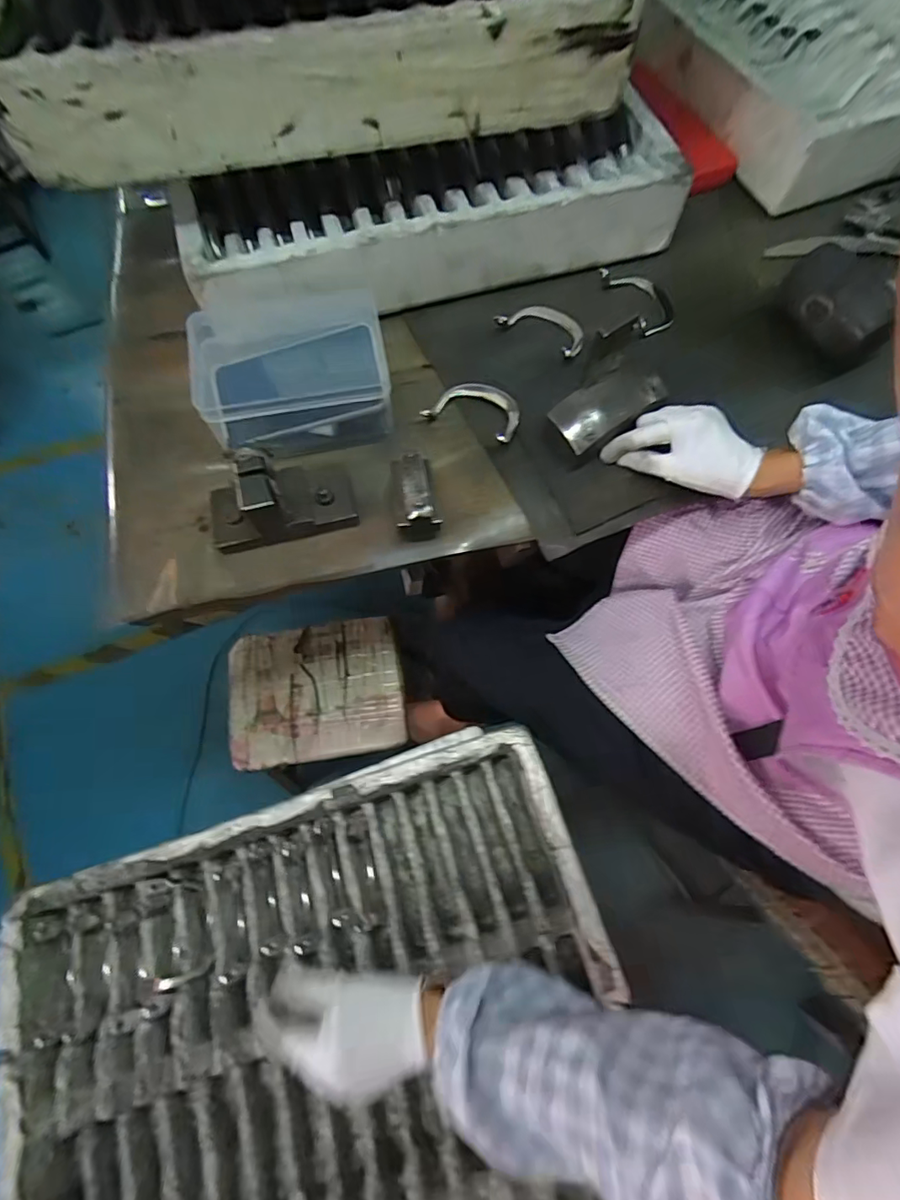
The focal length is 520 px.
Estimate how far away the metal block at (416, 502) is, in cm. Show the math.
Endpoints: (405, 454), (423, 541)
Physical size ≈ 8.2 cm
Apparent size = sqrt((423 - 405)^2 + (541 - 454)^2) = 89 px
Distance from the camera = focal length * physical size / apparent size = 520 * 8.2 / 89 = 47.9 cm
